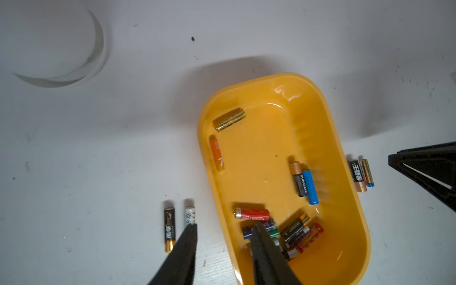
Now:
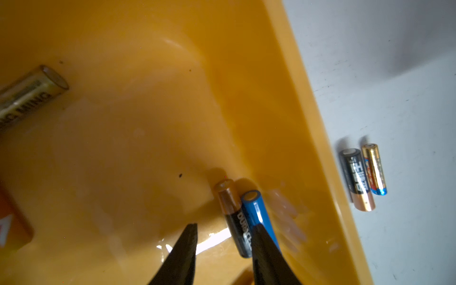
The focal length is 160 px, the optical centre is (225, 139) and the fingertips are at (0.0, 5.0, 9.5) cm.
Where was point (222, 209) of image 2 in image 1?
[292, 172]
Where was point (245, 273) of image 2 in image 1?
[299, 210]
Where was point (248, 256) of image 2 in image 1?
[302, 196]
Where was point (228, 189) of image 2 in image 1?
[295, 163]
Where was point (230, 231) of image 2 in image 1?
[293, 182]
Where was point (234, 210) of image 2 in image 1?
[298, 172]
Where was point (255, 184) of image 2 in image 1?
[308, 166]
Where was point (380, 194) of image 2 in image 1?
[370, 185]
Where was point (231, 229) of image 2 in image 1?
[294, 181]
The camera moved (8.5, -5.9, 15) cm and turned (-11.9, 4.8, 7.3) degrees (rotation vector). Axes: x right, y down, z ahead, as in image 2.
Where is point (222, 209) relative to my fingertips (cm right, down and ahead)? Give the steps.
Same point in image 1: (292, 172)
Lens distortion: small
With the camera's turn undone = (292, 172) rotated by (11.9, -4.8, -7.3) degrees = (277, 130)
Disparity in y = 130 − 209 = -79 px
Pixels from centre = 130 − 139 = -9 px
Depth = (focal length × move down − pixels from centre × move ahead) / disparity = (160 × (-5.9) − (-9) × 15) / (-79) = (-944 − (-135)) / (-79) = -809 / (-79) = 10.2 cm
Right of the camera ≈ -0.2 cm
Down from the camera ≈ 4.2 cm
From the fingertips = (right, down, depth) − fingertips = (-0.2, 4.2, 10.2) − (0.0, 5.0, 9.5) = (-0.2, -0.8, 0.7) cm
Would closing now pinch that exact spot? maybe
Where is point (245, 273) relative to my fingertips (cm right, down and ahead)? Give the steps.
Same point in image 1: (299, 210)
Lens distortion: small
With the camera's turn undone = (299, 210) rotated by (11.9, -4.8, -7.3) degrees = (285, 163)
Disparity in y = 163 − 273 = -110 px
Pixels from centre = 163 − 139 = 24 px
Depth = (focal length × move down − pixels from centre × move ahead) / disparity = (160 × (-5.9) − 24 × 15) / (-110) = (-944 − 360) / (-110) = -1304 / (-110) = 11.9 cm
Right of the camera ≈ 1.5 cm
Down from the camera ≈ 9.3 cm
From the fingertips = (right, down, depth) − fingertips = (1.5, 9.3, 11.9) − (0.0, 5.0, 9.5) = (1.5, 4.3, 2.4) cm
Would closing now pinch that exact spot? no
